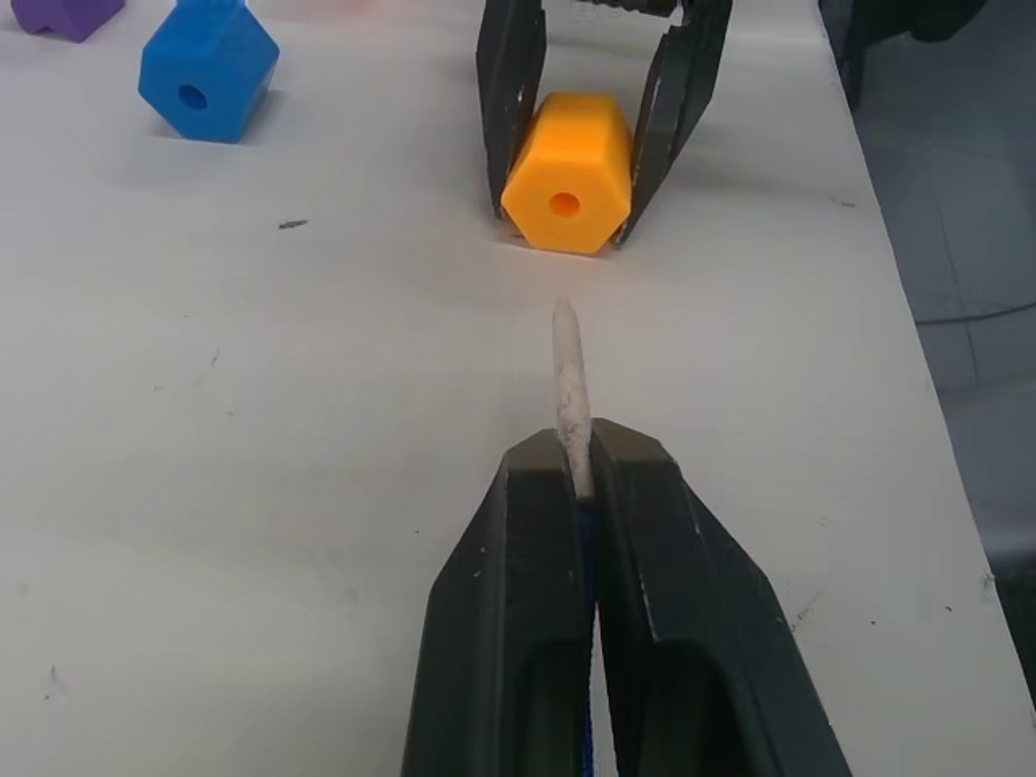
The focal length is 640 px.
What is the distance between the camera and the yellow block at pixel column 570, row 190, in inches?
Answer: 6.1in.
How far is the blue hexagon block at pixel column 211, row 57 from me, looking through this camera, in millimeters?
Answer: 170mm.
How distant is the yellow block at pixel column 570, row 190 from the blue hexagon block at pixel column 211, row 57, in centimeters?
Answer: 10.6cm.
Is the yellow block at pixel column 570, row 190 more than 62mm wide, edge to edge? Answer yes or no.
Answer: No.
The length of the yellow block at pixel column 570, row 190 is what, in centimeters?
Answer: 4.1cm.
